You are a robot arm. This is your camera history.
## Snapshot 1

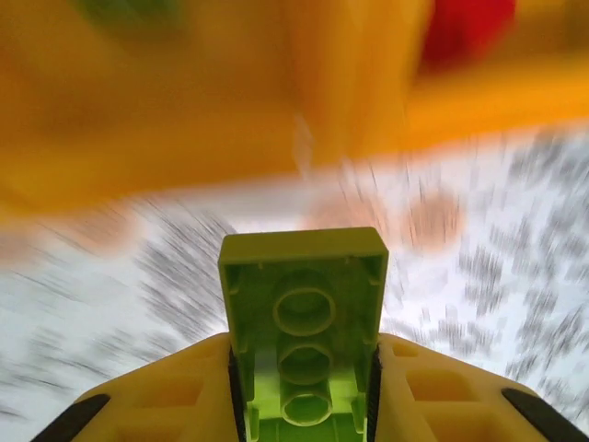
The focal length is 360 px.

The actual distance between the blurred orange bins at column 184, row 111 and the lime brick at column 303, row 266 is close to 3.9 inches.
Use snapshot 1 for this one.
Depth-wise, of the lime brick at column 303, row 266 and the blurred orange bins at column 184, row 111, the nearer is the lime brick.
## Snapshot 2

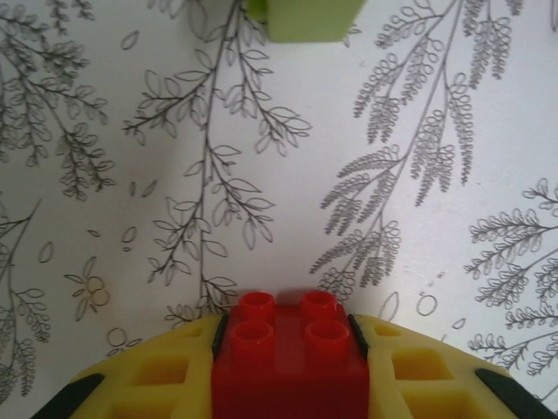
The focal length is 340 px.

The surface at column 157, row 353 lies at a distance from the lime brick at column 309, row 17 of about 3.0 inches.
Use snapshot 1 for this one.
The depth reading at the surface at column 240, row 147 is 5.8 inches.
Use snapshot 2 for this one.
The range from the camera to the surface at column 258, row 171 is 3.6 inches.
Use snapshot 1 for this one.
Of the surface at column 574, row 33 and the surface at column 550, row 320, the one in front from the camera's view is the surface at column 574, row 33.
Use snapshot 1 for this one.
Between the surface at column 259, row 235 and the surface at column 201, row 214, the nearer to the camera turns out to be the surface at column 259, row 235.
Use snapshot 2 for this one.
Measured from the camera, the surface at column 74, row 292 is 3.7 inches away.
